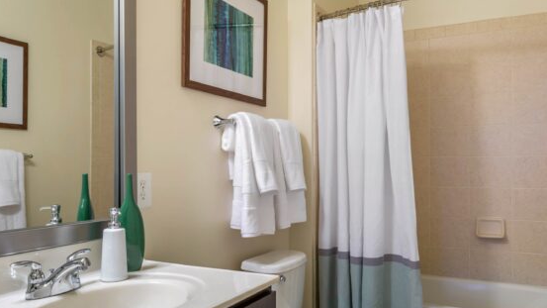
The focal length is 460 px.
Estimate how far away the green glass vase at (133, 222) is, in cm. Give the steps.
Edges: (125, 176), (141, 268)
Actual size ≈ 26.7 cm
Apparent size = √((141 − 125)² + (268 − 176)²) = 93 px
Depth = focal length × actual size ÷ apparent size = 460 × 26.7 ÷ 93 = 132.1 cm
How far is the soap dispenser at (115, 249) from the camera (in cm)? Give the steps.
Edges: (113, 207), (113, 282)
Actual size ≈ 19.7 cm
Apparent size = 282 − 207 = 75 px
Depth = focal length × actual size ÷ apparent size = 460 × 19.7 ÷ 75 = 120.8 cm
